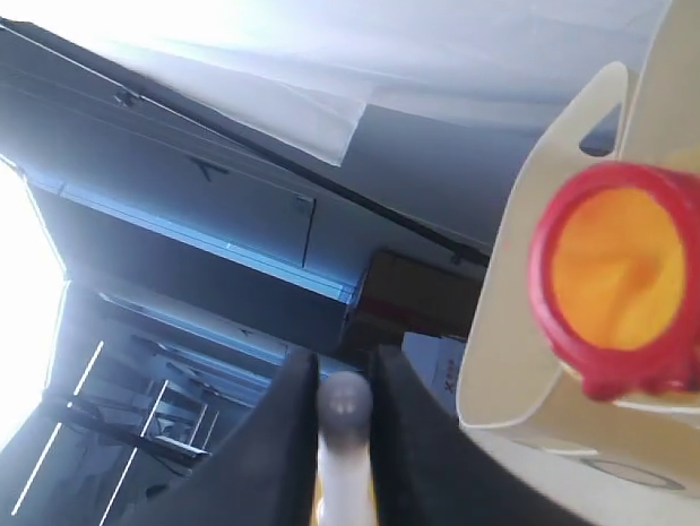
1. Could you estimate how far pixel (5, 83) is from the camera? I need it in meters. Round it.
1.79
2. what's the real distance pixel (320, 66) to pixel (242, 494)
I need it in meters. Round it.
0.82
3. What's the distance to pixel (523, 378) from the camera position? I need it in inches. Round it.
17
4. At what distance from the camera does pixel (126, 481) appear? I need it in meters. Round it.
4.24
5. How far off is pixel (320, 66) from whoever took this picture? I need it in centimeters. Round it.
82
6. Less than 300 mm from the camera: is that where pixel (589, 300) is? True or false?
true
